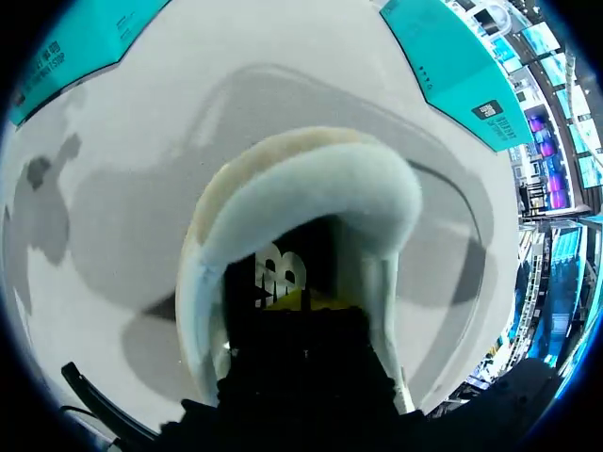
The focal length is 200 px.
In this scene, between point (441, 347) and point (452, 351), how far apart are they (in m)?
0.063

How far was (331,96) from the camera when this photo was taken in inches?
6.54

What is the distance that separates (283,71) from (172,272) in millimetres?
195

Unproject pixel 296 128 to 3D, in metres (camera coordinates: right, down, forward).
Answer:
(-0.008, -0.072, 0.152)

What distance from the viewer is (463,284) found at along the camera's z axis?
0.717ft

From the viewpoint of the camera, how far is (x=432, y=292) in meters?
0.191

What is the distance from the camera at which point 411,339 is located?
177mm

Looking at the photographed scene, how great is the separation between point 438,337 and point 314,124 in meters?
0.308

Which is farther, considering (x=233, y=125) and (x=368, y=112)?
(x=368, y=112)

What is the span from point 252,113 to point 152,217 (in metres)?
0.110

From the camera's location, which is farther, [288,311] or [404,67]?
[404,67]

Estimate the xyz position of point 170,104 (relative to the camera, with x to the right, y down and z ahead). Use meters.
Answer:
(-0.113, -0.094, 0.118)

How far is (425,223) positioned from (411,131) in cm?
11.0

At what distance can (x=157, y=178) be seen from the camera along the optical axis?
0.114 metres

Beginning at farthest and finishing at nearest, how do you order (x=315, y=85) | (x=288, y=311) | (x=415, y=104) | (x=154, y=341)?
(x=415, y=104)
(x=315, y=85)
(x=154, y=341)
(x=288, y=311)

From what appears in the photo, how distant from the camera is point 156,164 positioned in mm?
114

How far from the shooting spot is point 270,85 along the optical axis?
147 mm

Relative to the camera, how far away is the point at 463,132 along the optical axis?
257 mm

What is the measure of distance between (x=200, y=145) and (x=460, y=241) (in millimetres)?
320

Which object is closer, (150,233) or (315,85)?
(150,233)

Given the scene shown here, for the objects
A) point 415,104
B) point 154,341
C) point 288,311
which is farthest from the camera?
point 415,104

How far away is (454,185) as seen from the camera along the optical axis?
0.222 m

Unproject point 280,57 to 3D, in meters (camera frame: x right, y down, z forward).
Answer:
(-0.026, -0.160, 0.153)
